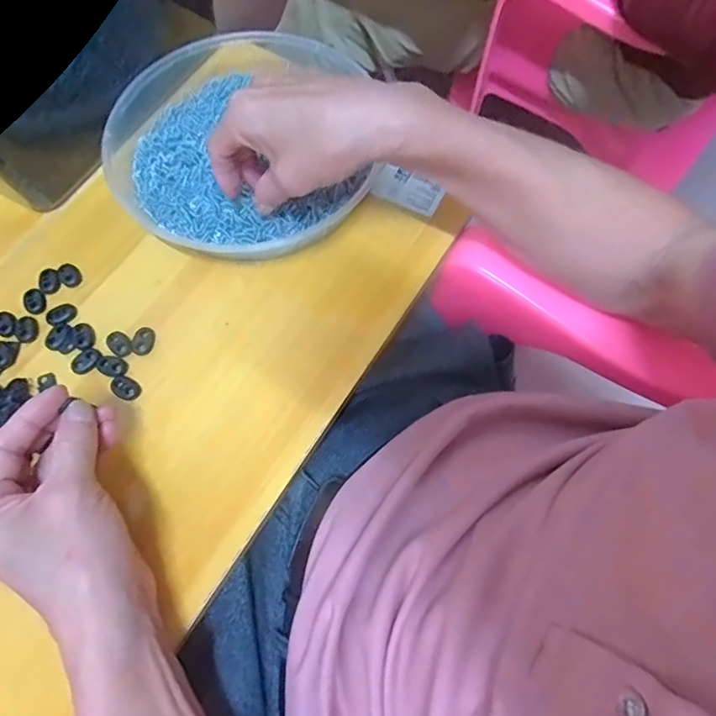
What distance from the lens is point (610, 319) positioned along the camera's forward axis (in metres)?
0.391

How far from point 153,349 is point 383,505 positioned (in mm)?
210

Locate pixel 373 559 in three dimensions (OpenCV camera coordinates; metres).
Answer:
(0.009, 0.114, 0.287)

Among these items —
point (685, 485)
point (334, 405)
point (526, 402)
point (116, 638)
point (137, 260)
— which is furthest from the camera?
point (137, 260)

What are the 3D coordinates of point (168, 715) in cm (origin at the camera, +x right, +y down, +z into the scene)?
(-9.5, 18.0, 25.4)

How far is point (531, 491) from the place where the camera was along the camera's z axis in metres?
0.271

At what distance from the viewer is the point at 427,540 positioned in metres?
0.281

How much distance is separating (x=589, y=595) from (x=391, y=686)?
0.112 meters

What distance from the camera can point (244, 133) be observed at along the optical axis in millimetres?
319

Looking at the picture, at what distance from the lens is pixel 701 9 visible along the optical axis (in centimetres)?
43.2

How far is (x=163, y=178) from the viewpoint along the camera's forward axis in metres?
0.414

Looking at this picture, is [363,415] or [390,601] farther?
[363,415]

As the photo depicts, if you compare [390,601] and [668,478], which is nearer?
[668,478]

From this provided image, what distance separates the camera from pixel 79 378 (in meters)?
0.371

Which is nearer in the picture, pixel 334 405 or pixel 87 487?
pixel 87 487

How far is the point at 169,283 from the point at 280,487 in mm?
185

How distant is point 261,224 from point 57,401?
19.5 cm

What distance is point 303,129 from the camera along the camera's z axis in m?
0.306

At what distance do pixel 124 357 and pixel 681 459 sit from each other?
357mm

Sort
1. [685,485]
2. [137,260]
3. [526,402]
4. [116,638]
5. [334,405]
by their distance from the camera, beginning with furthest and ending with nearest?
[137,260] → [334,405] → [526,402] → [116,638] → [685,485]

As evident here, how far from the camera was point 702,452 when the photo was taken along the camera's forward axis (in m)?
0.225

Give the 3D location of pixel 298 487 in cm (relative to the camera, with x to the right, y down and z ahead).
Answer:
(-4.0, 8.8, 34.3)
